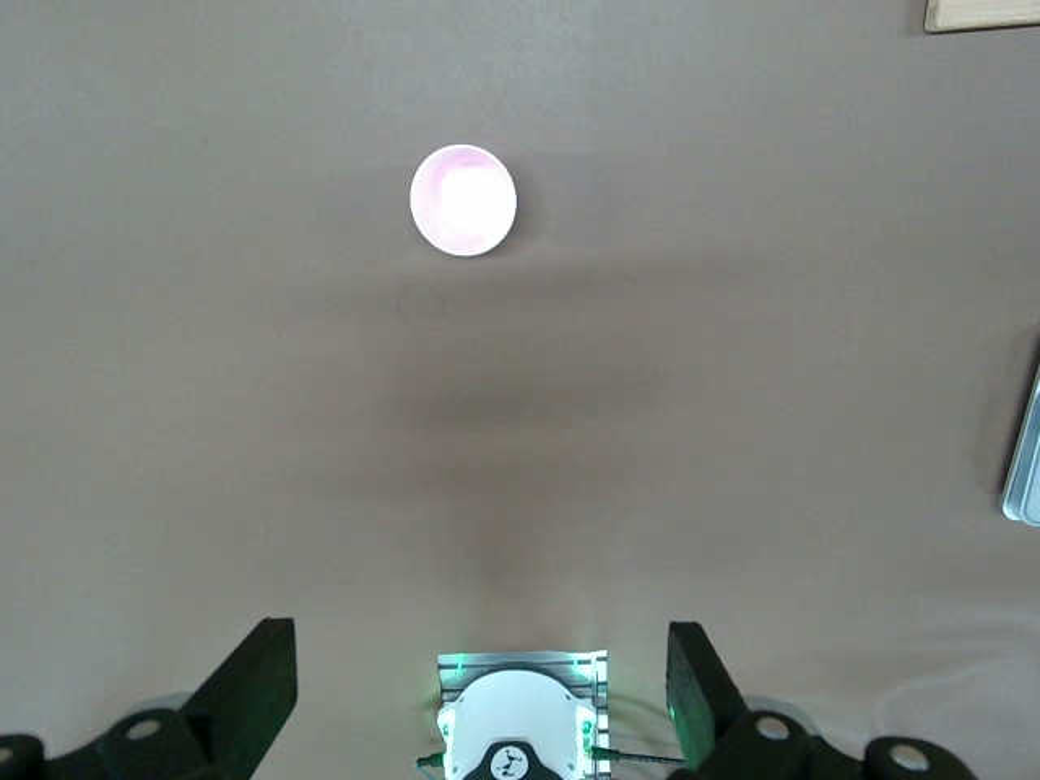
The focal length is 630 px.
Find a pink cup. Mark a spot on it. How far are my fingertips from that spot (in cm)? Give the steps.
Where the fingertips would meet: pixel (485, 635), depth ≈ 16.4 cm
Pink cup: pixel (463, 200), depth ≈ 50.3 cm
Forward = object depth − fingertip depth = 50.3 − 16.4 = 33.9 cm
Right of the fingertips ≈ -3.9 cm
Down from the fingertips ≈ -21.9 cm
Total distance = √(forward² + right² + down²) = √(33.9² + (-3.9)² + (-21.9)²) = 40.5 cm
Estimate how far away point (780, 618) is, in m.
0.70
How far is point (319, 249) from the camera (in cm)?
54.3
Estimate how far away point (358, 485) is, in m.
0.63
